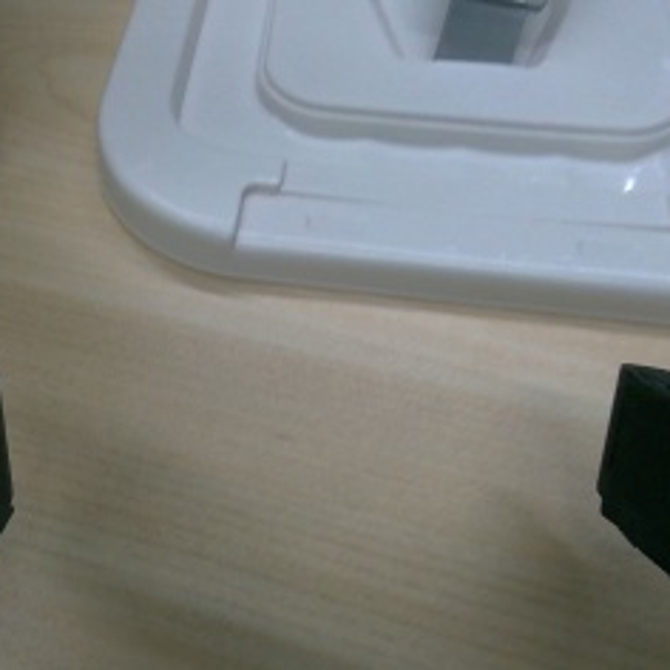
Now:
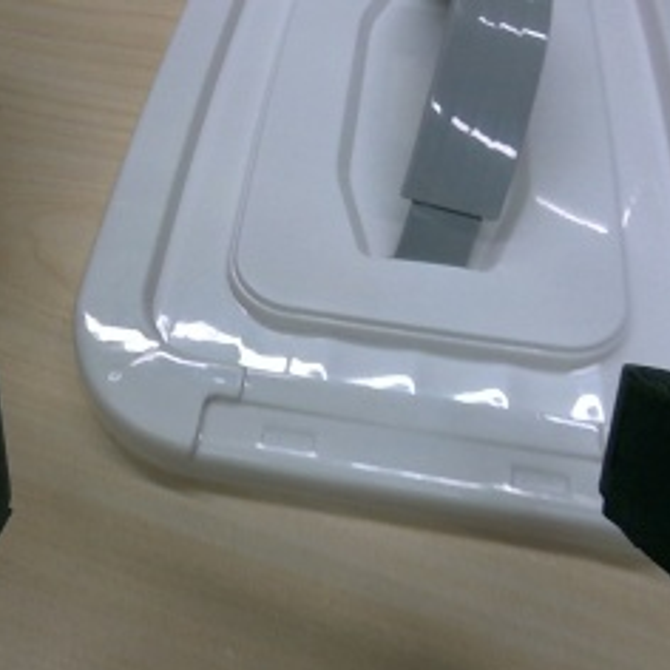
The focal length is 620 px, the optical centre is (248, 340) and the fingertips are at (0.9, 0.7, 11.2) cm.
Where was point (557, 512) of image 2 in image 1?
[628, 287]
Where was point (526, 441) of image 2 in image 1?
[591, 219]
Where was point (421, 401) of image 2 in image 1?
[472, 190]
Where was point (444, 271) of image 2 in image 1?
[487, 70]
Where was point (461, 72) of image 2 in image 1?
out of view
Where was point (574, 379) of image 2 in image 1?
[636, 165]
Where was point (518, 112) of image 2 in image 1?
out of view
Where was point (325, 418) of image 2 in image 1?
[371, 211]
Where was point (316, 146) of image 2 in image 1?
out of view
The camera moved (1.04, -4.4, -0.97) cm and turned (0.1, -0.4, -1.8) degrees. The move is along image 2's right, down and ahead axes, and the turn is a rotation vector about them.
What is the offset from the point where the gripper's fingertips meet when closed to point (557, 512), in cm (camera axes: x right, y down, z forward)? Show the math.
In image 1: (628, 287)
Lens distortion: small
Without the rotation = (628, 287) rotated by (-0.1, 0.4, 1.8) degrees = (635, 300)
Shift in y = 300 − 512 = -212 px
Pixels from centre = 300 − 340 = -40 px
Depth = (focal length × move down − pixels from centre × move ahead) ÷ shift = (620 × (-4.4) − (-40) × (-0.97)) ÷ (-212) = (-2728 − 38.8) ÷ (-212) = -2766.8 ÷ (-212) = 13.1 cm
Right of the camera = (x − centre x) × depth ÷ focal length = (557 − 248) × 13.1 ÷ 620 = 6.5 cm
Down from the camera = (y − centre y) × depth ÷ focal length = (512 − 340) × 13.1 ÷ 620 = 3.6 cm
Offset = (right, down, depth) − fingertips = (6.5, 3.6, 13.1) − (0.9, 0.7, 11.2) = (5.6, 2.9, 1.9) cm
Between the fingers? no
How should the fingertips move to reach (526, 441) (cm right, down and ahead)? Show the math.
In image 1: (591, 219)
Lens distortion: small
Without the rotation = (591, 219) rotated by (-0.1, 0.4, 1.8) degrees = (600, 231)
Shift in y = 231 − 441 = -210 px
Pixels from centre = 231 − 340 = -109 px
Depth = (focal length × move down − pixels from centre × move ahead) ÷ shift = (620 × (-4.4) − (-109) × (-0.97)) ÷ (-210) = (-2728 − 105.73) ÷ (-210) = -2833.73 ÷ (-210) = 13.5 cm
Right of the camera = (x − centre x) × depth ÷ focal length = (526 − 248) × 13.5 ÷ 620 = 6.1 cm
Down from the camera = (y − centre y) × depth ÷ focal length = (441 − 340) × 13.5 ÷ 620 = 2.2 cm
Offset = (right, down, depth) − fingertips = (6.1, 2.2, 13.5) − (0.9, 0.7, 11.2) = (5.2, 1.5, 2.3) cm
Between the fingers? no
